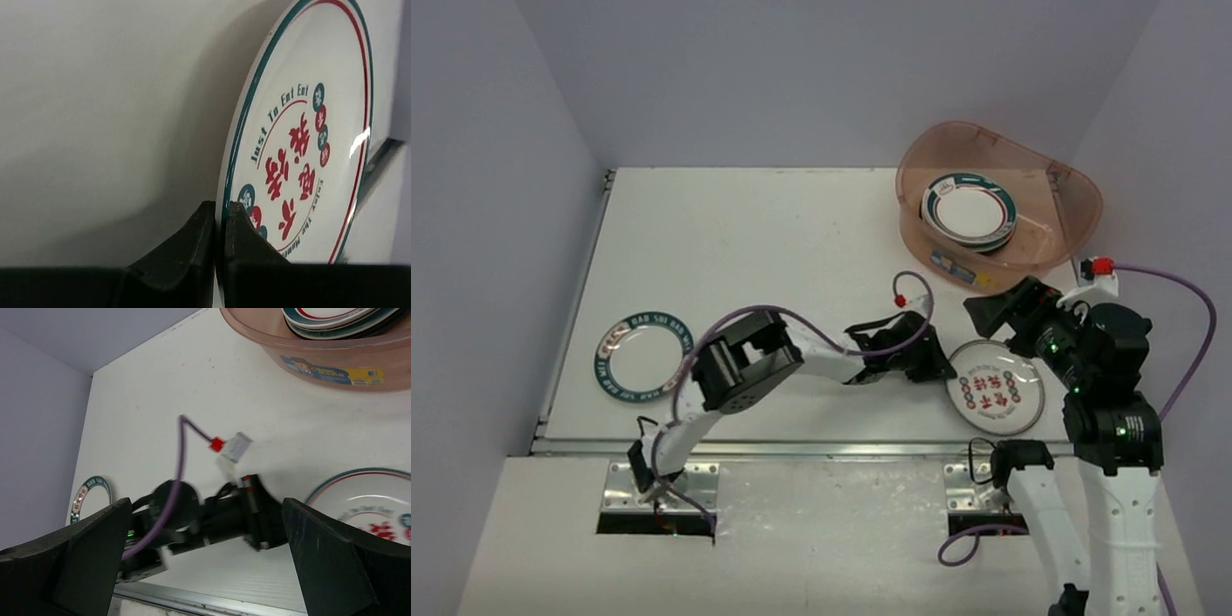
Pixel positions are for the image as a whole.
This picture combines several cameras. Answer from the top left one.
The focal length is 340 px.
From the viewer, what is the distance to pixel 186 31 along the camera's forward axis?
0.124m

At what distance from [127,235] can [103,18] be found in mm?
73

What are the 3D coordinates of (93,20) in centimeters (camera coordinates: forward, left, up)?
(10.0, 3.1, 3.7)

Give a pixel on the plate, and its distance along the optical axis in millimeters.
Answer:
(306, 150), 213 millimeters

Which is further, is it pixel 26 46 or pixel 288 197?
pixel 288 197

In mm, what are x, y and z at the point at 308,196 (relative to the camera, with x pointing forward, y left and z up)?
(231, -72, -30)

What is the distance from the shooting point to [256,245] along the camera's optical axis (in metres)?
0.092

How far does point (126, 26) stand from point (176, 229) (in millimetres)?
81

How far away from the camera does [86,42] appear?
100 mm

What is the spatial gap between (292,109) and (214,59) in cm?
6.9

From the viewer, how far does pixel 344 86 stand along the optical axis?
232 millimetres

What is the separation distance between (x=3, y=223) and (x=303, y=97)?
0.518 feet

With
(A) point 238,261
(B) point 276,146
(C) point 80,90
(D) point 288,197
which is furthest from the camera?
(D) point 288,197

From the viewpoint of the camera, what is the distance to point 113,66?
4.23 inches

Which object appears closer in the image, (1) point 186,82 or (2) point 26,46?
(2) point 26,46

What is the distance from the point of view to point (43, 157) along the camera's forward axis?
0.099 m

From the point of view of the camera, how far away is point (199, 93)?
13.6 cm

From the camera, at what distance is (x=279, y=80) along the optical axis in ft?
0.565
